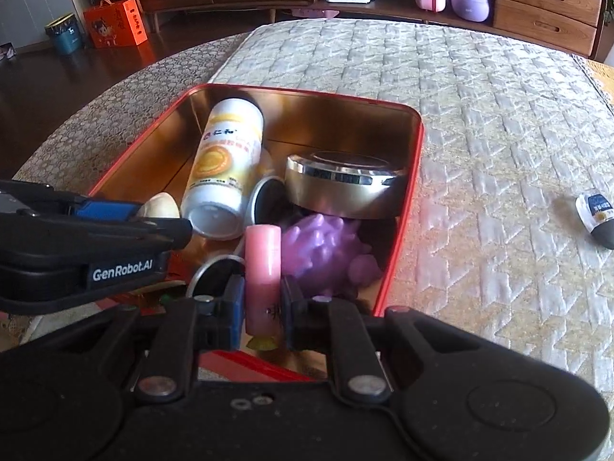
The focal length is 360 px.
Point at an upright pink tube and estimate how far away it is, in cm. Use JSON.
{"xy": [263, 271], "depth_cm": 12.9}
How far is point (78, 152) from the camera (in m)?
0.372
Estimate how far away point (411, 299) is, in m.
0.190
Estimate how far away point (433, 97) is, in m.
0.320
